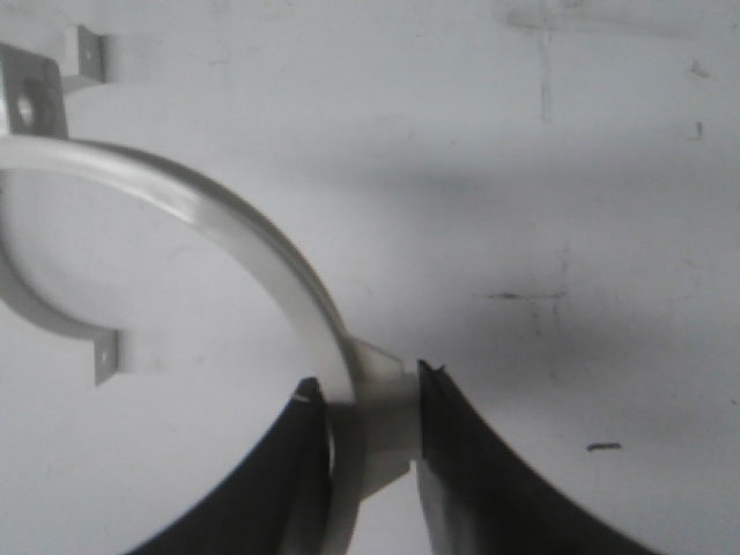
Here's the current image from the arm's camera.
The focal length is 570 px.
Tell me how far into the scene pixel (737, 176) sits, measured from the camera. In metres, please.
0.26 metres
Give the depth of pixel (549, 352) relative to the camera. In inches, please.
10 inches
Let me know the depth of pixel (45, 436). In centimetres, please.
27 centimetres
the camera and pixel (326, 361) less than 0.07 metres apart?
No
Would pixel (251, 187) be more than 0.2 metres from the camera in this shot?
Yes
